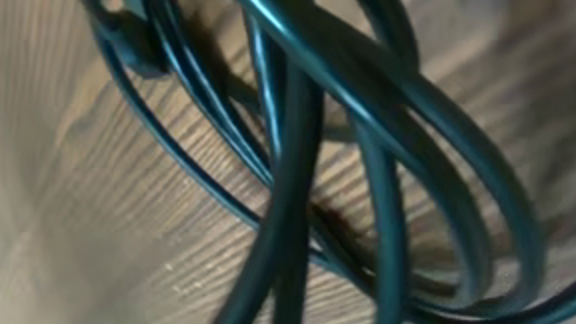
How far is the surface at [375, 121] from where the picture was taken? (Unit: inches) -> 3.8 in.
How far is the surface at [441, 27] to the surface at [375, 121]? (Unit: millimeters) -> Estimated: 50 mm.
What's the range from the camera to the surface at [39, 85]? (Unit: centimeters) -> Its depth is about 29.6 cm.
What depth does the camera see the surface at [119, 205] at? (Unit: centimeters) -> Close to 28.0 cm.
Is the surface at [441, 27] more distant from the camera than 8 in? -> no
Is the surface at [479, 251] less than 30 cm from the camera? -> yes
